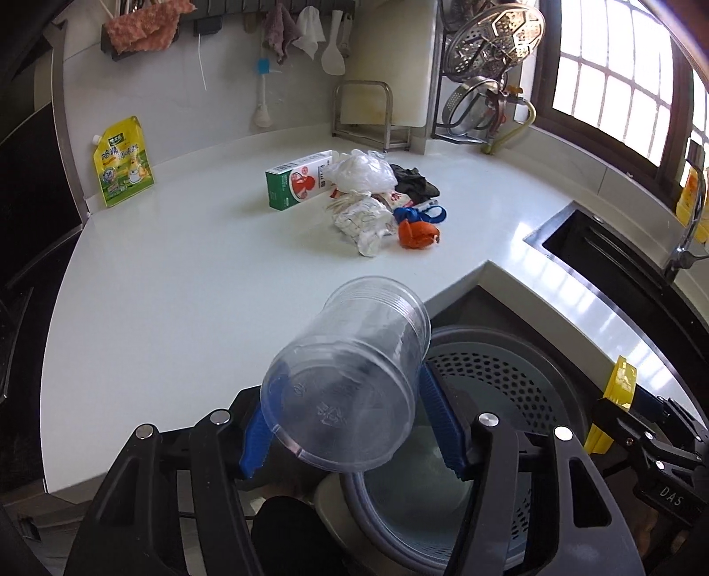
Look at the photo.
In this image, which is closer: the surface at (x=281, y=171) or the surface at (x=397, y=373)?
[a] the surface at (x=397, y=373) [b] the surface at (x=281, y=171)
a
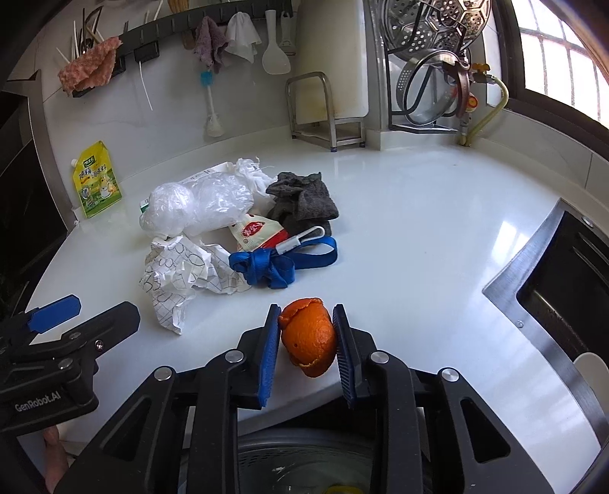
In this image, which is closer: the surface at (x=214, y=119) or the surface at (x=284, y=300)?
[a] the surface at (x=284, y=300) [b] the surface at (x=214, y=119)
a
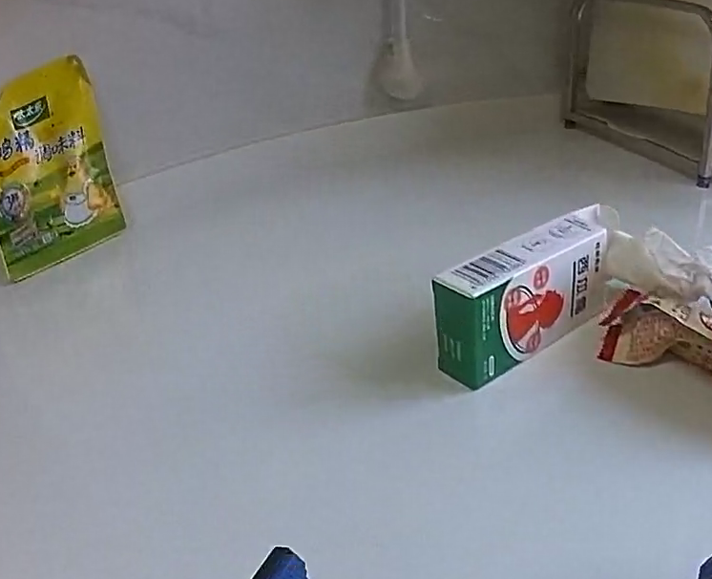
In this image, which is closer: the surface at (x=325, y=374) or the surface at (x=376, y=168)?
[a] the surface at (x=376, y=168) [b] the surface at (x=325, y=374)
b
